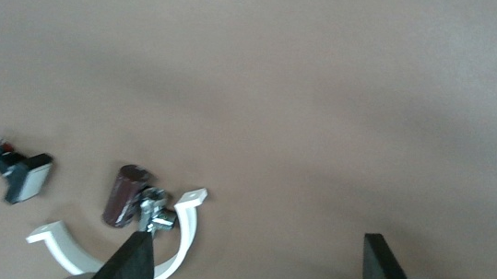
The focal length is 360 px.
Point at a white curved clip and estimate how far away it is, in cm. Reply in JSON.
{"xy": [69, 254], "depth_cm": 39.0}
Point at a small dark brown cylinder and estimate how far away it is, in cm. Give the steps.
Location: (133, 178)
Edge pixels: (113, 225), (137, 165)
Apparent span = √((137 - 113)² + (225 - 165)²) = 65 px
Real span ≈ 6.5 cm
Depth = focal length · real span / apparent span = 360 · 6.5 / 65 = 36.0 cm
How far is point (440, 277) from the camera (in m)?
0.39
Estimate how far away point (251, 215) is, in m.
0.38
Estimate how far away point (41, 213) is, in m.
0.40
